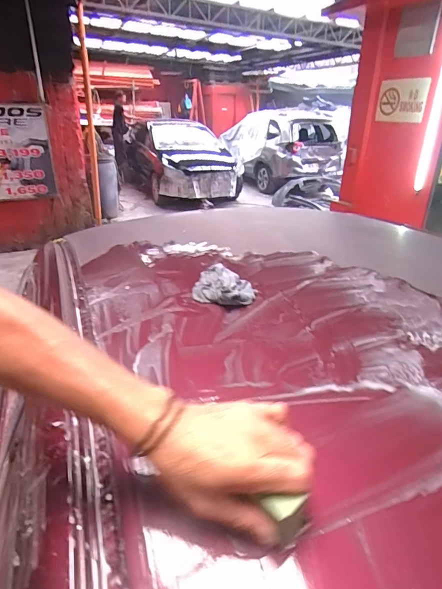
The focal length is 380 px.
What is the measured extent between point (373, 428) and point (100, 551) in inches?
11.90

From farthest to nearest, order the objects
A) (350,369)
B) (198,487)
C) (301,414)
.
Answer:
(350,369), (301,414), (198,487)

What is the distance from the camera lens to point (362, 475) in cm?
37.9

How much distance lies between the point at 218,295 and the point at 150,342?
0.14 m

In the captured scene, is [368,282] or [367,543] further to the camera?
[368,282]

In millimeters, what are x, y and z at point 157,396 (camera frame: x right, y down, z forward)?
(-58, 93, 347)

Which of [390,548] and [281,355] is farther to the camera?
[281,355]

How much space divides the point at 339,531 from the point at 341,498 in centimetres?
2.9

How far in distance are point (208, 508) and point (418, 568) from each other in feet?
0.59

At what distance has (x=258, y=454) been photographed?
312mm

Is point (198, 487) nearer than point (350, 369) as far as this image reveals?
Yes

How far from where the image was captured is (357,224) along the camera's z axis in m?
1.32

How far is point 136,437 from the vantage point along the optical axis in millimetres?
326

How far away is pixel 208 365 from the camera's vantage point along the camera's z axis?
1.702 ft

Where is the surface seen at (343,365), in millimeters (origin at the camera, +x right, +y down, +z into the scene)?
(165, 95, 513)

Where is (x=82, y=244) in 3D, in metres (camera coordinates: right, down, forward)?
(-0.488, -0.175, 1.342)

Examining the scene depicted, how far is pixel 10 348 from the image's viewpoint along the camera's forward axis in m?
0.33

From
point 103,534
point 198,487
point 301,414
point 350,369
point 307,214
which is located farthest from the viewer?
point 307,214

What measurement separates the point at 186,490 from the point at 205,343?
259 mm

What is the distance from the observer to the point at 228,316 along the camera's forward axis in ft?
2.01

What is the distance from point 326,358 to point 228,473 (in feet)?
0.87

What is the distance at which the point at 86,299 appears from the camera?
0.71m

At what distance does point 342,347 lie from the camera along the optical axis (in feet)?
1.79
